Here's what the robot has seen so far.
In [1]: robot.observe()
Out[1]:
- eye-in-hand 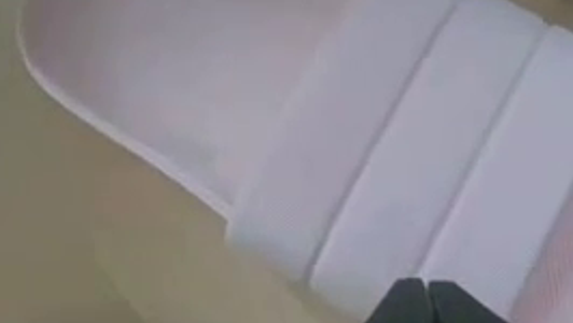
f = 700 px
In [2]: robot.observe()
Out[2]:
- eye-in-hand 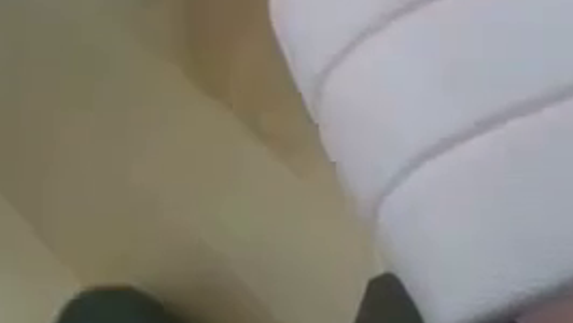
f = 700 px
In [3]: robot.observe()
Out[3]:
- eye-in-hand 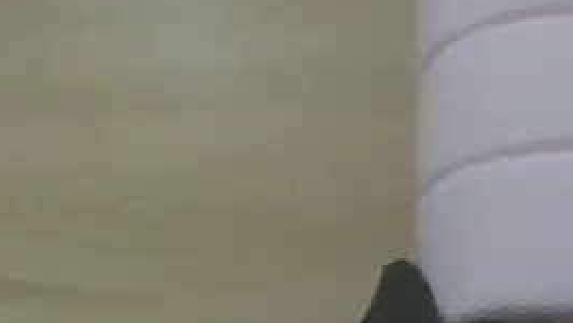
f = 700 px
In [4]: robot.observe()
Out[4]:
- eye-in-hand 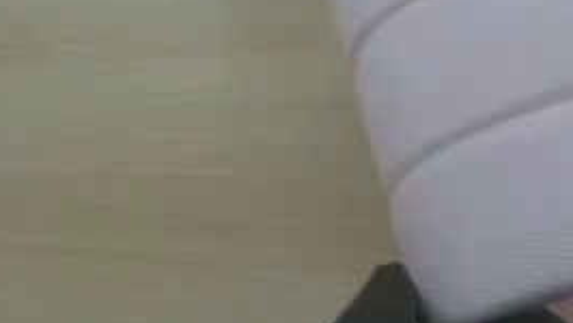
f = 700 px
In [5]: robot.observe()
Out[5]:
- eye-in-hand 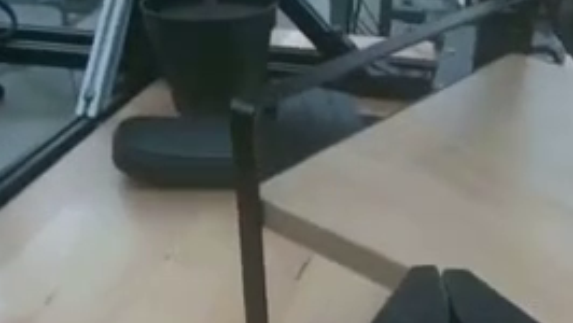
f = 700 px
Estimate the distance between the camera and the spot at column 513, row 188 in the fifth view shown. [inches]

Somewhere near 9.6 in.

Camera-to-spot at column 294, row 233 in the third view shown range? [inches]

The spot at column 294, row 233 in the third view shown sits about 8.3 in away.

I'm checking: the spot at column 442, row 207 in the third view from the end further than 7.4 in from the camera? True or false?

false

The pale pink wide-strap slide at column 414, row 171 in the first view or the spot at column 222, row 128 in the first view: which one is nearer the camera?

The pale pink wide-strap slide at column 414, row 171 in the first view is closer to the camera.

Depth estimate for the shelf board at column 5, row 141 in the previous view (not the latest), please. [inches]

About 7.4 in from the camera.

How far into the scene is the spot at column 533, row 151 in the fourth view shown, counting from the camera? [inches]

It's about 3.6 in away.

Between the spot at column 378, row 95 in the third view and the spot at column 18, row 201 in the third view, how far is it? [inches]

Estimated: 4.8 in.

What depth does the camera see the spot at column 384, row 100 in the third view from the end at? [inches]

Estimated at 9.3 in.

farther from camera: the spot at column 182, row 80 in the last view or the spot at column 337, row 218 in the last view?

Looks like the spot at column 182, row 80 in the last view.

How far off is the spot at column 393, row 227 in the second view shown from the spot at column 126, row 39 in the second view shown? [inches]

~9.3 in

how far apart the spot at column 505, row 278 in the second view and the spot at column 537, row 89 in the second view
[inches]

Best guess: 1.0 in.

